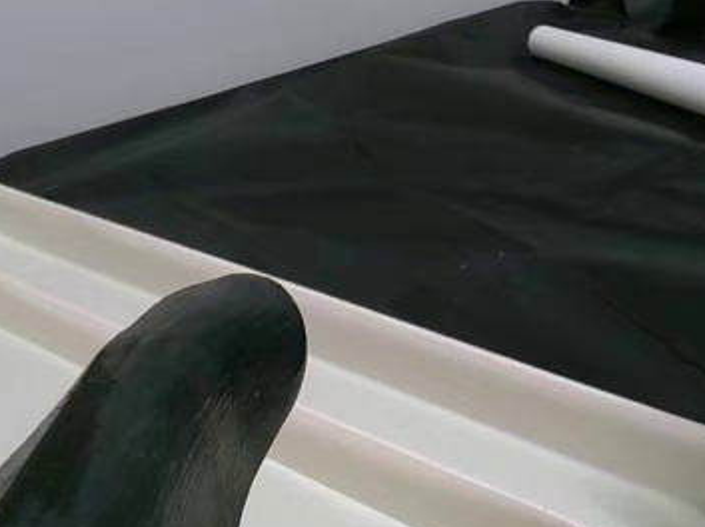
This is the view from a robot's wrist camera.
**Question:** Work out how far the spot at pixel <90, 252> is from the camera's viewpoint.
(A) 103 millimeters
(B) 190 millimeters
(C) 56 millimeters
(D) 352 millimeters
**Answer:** (D)

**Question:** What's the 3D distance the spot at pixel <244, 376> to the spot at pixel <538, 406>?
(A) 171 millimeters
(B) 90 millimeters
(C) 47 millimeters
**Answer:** (A)

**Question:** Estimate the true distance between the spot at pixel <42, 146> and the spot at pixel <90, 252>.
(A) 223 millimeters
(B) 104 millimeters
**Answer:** (A)

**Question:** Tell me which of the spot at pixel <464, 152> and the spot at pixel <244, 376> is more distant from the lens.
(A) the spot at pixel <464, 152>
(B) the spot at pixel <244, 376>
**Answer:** (A)

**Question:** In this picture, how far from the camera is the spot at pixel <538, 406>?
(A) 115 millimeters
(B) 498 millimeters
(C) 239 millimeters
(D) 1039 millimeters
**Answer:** (C)

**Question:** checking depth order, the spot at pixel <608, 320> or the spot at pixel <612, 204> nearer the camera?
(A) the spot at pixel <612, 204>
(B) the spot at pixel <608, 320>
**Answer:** (B)

